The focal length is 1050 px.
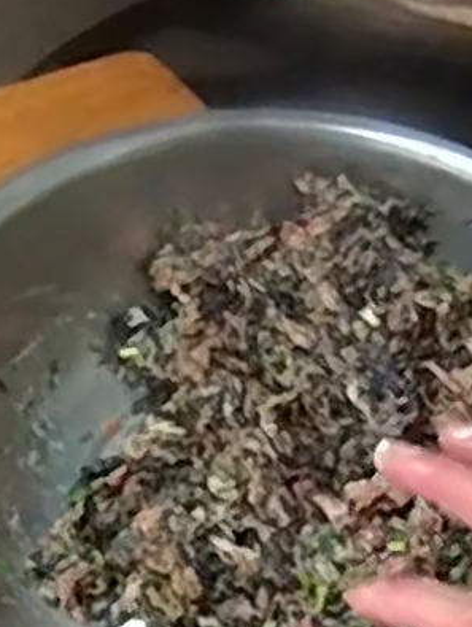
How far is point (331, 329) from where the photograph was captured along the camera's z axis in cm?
57.7

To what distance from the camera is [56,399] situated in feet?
2.010

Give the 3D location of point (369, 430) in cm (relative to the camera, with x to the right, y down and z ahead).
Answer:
(6.8, 6.0, 53.0)

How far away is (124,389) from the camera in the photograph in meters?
0.636

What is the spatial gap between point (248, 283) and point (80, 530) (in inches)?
6.56

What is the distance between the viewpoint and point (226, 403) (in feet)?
1.997

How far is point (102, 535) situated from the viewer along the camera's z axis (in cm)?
54.9

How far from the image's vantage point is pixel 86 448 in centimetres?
61.4

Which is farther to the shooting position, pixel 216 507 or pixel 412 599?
pixel 216 507

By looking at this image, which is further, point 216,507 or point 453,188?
point 453,188

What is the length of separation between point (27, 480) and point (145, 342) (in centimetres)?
10.5

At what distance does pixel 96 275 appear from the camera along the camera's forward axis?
2.219 ft

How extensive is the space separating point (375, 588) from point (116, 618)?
0.835 feet

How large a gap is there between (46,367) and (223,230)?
5.20 inches

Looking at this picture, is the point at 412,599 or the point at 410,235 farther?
the point at 410,235

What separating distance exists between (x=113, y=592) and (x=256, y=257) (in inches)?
8.15

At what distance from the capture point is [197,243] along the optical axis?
0.623 m

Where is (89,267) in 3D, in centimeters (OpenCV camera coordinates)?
(-9.1, -2.8, 67.5)

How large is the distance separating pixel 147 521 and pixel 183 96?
403mm

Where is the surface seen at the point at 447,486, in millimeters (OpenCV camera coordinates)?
(66, 54, 318)

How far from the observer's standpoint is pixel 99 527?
1.802 ft

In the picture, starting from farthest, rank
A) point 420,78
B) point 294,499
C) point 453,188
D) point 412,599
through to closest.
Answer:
point 420,78
point 453,188
point 294,499
point 412,599

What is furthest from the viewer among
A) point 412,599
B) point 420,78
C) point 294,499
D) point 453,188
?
point 420,78
